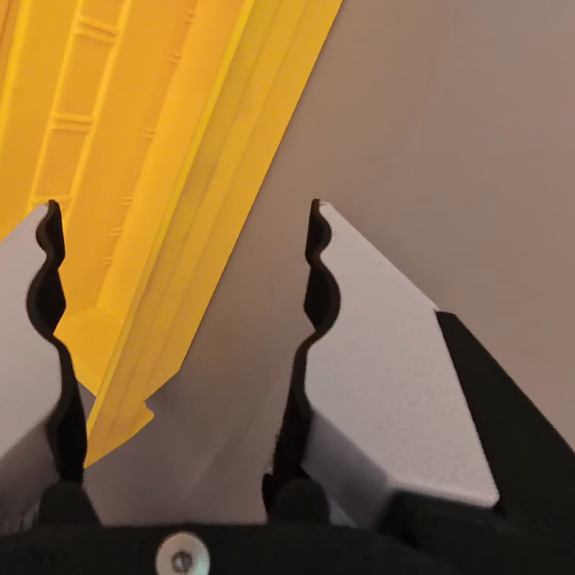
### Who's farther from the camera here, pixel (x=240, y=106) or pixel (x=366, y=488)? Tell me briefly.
The more distant is pixel (x=240, y=106).

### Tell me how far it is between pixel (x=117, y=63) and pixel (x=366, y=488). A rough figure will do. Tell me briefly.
The distance is about 0.22 m.

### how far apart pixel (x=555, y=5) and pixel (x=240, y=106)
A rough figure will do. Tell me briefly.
Best guess: 0.13 m.

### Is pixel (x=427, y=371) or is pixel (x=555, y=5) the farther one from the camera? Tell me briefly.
Farther: pixel (x=555, y=5)

